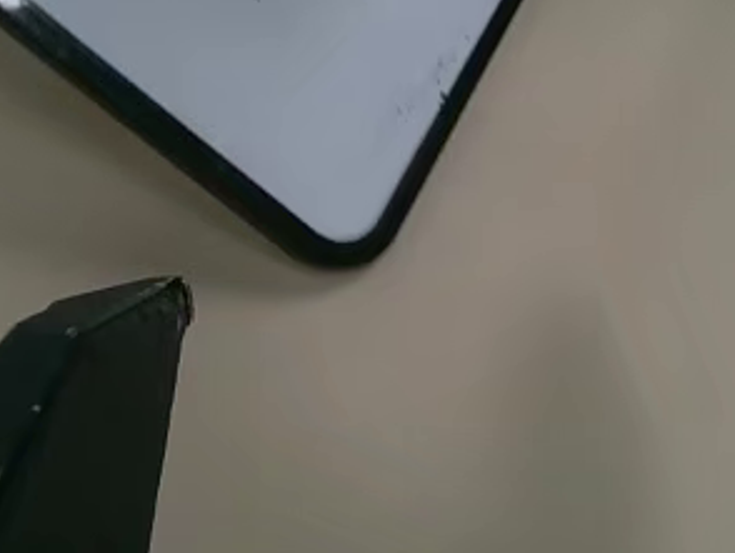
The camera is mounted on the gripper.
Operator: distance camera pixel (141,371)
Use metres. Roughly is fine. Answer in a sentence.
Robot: Pixel (141,371) appears at a camera distance of 0.09 metres.
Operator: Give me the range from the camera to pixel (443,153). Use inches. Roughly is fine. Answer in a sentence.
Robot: The distance from the camera to pixel (443,153) is 7 inches.
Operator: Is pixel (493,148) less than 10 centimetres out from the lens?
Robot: no
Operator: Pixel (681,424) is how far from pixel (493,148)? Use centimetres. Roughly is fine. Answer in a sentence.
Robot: The distance of pixel (493,148) from pixel (681,424) is about 6 centimetres.
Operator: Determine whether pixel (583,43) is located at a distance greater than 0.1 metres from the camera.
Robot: yes
